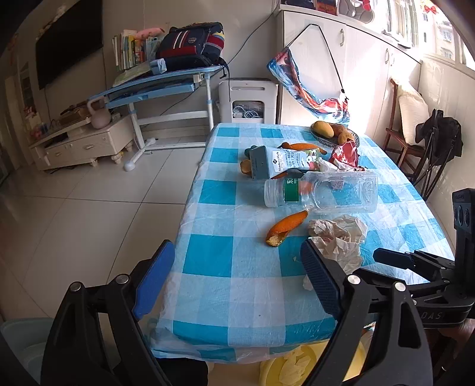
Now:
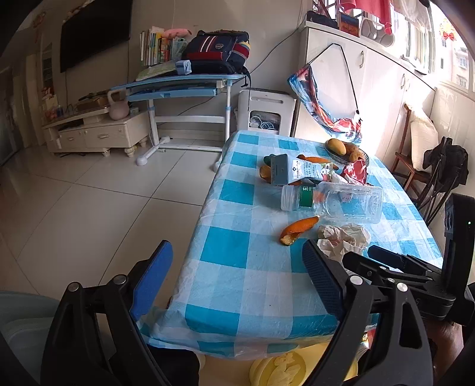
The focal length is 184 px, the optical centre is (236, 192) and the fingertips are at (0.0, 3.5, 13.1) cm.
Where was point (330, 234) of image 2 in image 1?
[321, 230]
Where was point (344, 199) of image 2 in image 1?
[335, 187]
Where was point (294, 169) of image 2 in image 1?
[275, 161]
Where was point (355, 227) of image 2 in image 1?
[349, 219]
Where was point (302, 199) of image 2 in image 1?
[287, 194]
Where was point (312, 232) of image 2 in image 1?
[302, 229]
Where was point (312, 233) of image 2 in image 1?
[301, 230]
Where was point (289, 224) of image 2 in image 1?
[276, 222]
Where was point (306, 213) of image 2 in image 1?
[294, 207]
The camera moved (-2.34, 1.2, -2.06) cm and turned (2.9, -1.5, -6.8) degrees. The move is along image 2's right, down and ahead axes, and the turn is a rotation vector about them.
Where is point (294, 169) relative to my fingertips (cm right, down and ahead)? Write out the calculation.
In image 1: (275, 161)
Lens distortion: too large to triangulate
Depth by eye ≈ 25.6 cm
Right of the camera ≈ 8.4 cm
Down from the camera ≈ -3.4 cm
Offset = (right, down, depth) - fingertips = (8.4, -3.4, 25.6) - (0.0, 3.5, 13.1) = (8.4, -6.9, 12.5) cm
If I closed now, would that point be between the fingertips? no
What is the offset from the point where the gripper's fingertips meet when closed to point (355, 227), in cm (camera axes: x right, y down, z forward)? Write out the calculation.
In image 1: (349, 219)
Lens distortion: large, but it mostly cancels out here
With the camera's turn undone = (349, 219) rotated by (-2.9, 1.5, 6.8) degrees = (352, 243)
Shift in y = 243 - 227 = 16 px
Pixels from centre = 243 - 192 = 51 px
Depth = (focal length · move down - pixels from centre · move ahead) / shift = (184 · 1.2 - 51 · (-2.06)) / 16 = (220.8 - (-105.06)) / 16 = 325.86 / 16 = 20.4 cm
Right of the camera ≈ 15.9 cm
Down from the camera ≈ 4.6 cm
Offset = (right, down, depth) - fingertips = (15.9, 4.6, 20.4) - (0.0, 3.5, 13.1) = (15.9, 1.1, 7.3) cm
If I closed now, would that point be between the fingertips? no
